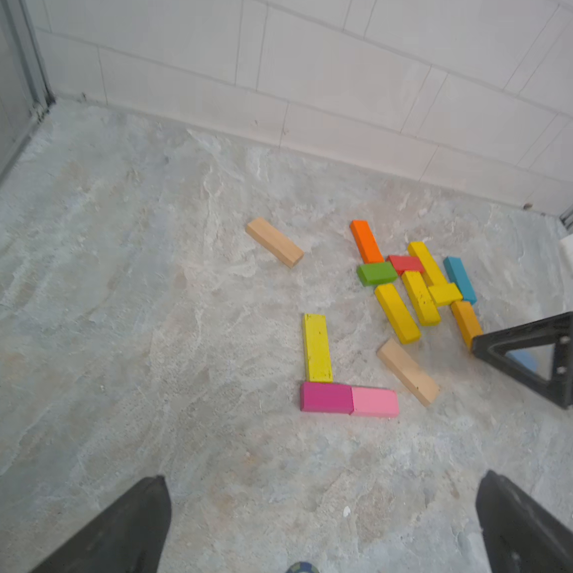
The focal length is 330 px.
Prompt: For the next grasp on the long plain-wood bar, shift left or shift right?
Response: right

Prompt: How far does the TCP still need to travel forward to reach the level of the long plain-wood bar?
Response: 27.6 centimeters

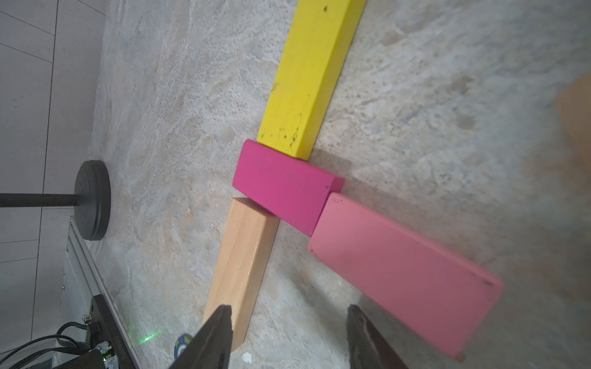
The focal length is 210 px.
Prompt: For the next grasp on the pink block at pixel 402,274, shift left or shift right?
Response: right

